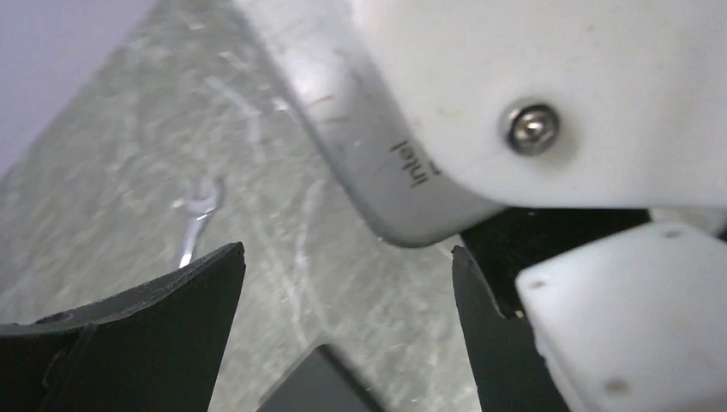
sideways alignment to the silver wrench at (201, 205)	19 cm left
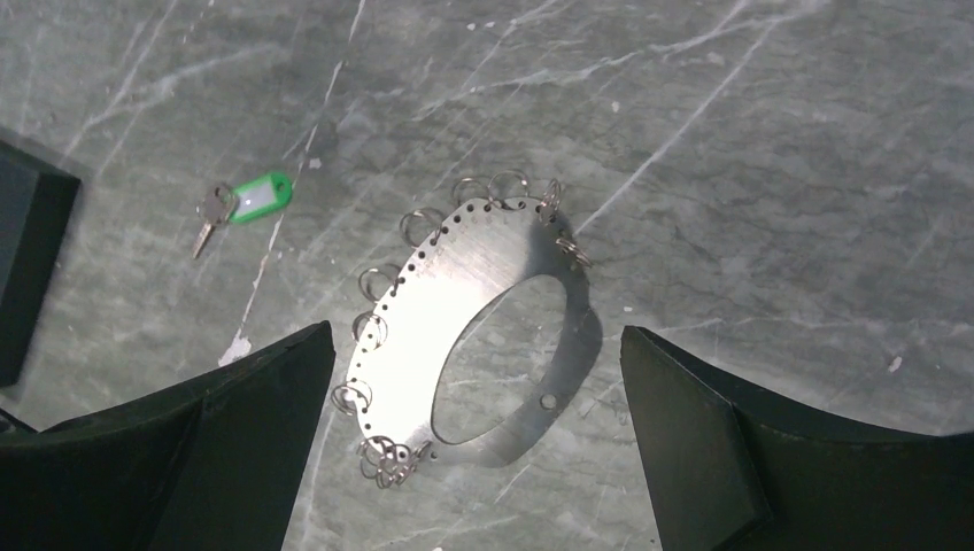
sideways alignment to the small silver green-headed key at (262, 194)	14 cm left
